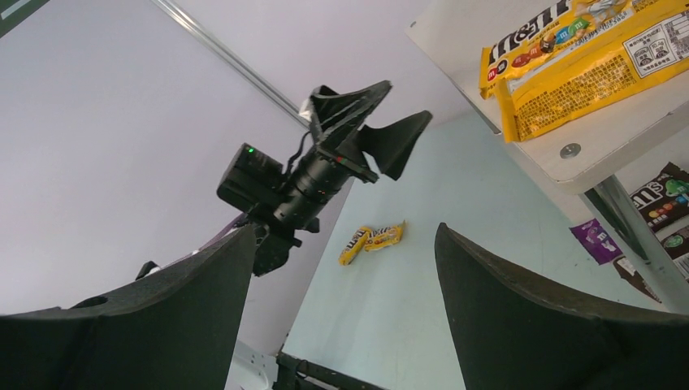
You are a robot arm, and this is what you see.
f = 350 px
**Which one is more distant from the lens: the top-board bags at (584, 61) or the surface at (36, 180)? Reply in plain English.**
Probably the surface at (36, 180).

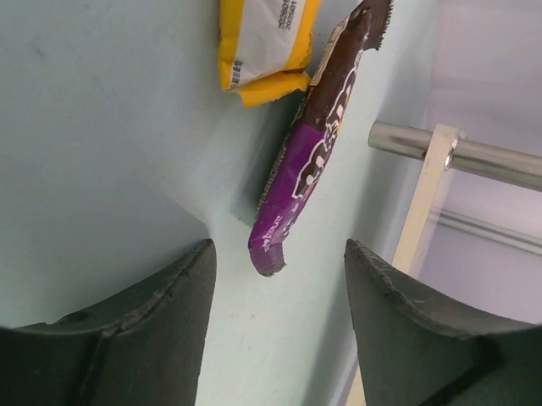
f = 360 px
**Which one is more distant from the lens: the purple packet at (308, 161) or the yellow packet at (266, 42)? Reply in plain English.**
Probably the purple packet.

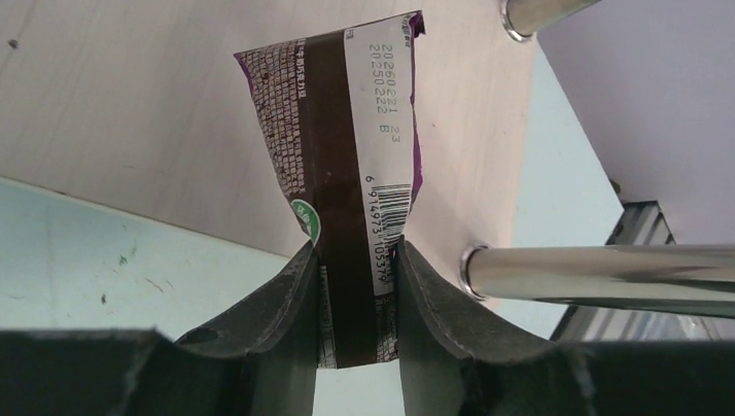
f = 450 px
**Which one is more distant from the lens: the surface at (275, 219) or the shelf at (108, 74)? Reply in plain English.**
Probably the surface at (275, 219).

